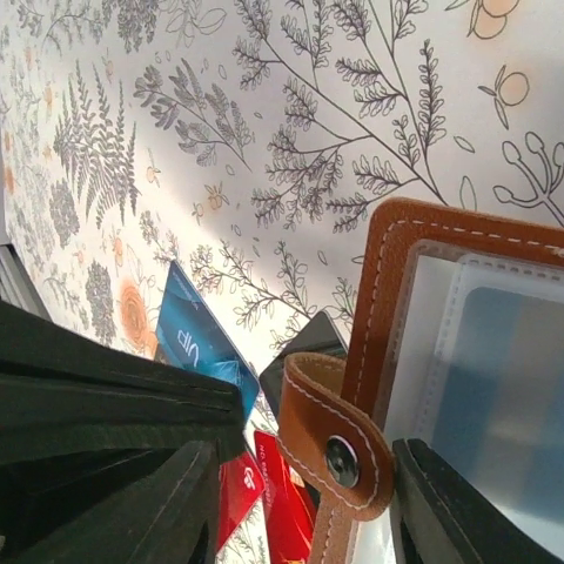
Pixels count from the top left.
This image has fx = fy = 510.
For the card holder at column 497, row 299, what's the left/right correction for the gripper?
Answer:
0.030 m right to line up with the card holder at column 497, row 299.
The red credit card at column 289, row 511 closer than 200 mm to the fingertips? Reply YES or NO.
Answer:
YES
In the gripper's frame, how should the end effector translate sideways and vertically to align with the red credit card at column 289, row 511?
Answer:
The alignment correction needed for the red credit card at column 289, row 511 in the gripper's own frame is 0.008 m left and 0.095 m down.
